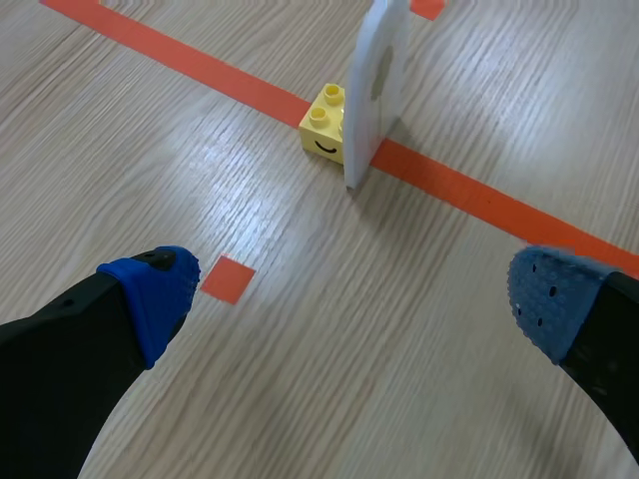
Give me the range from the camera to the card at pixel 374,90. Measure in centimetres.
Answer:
Approx. 16.4 cm.
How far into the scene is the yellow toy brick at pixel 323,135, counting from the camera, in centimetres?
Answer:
Approx. 19.4 cm.
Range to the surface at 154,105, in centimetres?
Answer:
Approx. 22.7 cm.
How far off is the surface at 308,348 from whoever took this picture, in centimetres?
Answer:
Approx. 17.6 cm.
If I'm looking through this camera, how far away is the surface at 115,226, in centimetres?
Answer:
Approx. 20.0 cm.
